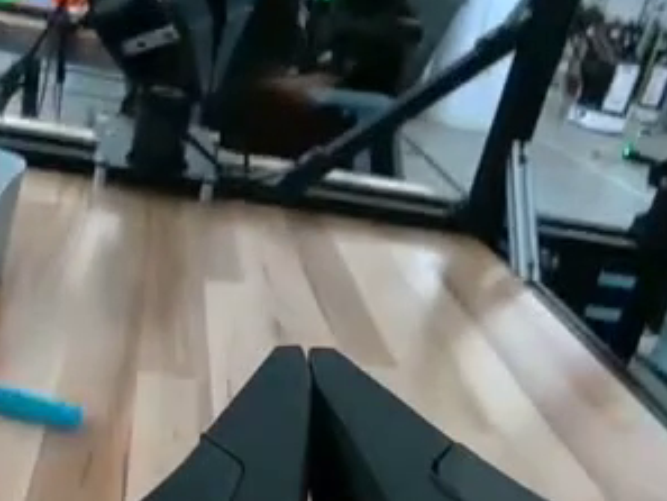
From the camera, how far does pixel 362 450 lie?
75mm

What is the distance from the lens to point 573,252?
0.88m

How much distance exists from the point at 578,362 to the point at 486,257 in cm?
19.1

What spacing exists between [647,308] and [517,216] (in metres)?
0.28

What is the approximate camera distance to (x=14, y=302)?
45.0 cm

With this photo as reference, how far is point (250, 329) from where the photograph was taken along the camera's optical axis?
495 mm

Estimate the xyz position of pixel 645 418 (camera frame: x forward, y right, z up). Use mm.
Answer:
(516, 209, -114)

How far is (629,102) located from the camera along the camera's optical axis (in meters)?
4.19

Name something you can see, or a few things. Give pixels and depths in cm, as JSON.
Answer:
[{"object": "blue marker", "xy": [3, 401], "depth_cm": 34.9}]

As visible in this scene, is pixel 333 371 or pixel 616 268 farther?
pixel 616 268

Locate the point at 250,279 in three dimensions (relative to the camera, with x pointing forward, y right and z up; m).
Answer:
(0.568, -0.067, -0.023)

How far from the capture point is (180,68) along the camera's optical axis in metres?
0.48

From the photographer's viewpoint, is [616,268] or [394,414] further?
[616,268]

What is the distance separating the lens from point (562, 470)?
1.417 ft

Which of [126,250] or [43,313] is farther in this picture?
[126,250]

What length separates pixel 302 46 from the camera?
0.44 m

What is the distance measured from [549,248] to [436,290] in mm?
292

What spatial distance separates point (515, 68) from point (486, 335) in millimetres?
317
